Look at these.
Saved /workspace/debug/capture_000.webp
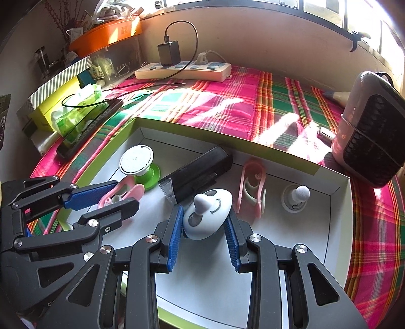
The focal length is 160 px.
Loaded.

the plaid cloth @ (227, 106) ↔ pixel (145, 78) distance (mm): 271
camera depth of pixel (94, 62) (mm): 317
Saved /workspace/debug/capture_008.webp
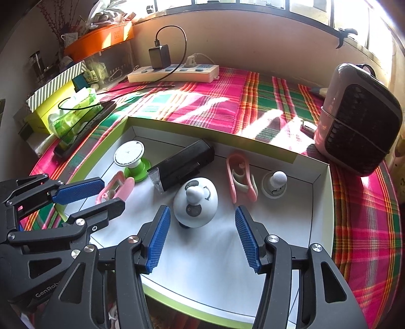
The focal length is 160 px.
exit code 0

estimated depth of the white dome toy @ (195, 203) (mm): 117
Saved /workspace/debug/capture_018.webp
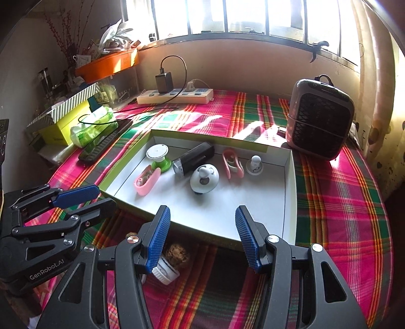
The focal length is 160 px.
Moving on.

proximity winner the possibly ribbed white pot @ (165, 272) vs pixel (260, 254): pixel (260, 254)
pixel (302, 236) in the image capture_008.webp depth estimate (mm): 109
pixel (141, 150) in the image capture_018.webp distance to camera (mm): 251
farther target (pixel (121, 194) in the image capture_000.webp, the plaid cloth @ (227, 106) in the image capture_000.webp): plaid cloth @ (227, 106) in the image capture_000.webp
